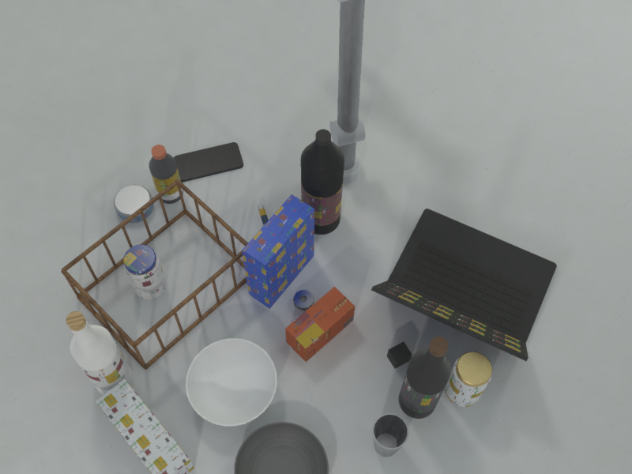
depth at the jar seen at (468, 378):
1.46 m.
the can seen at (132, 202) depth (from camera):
1.75 m.
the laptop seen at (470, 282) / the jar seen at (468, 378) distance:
0.29 m.
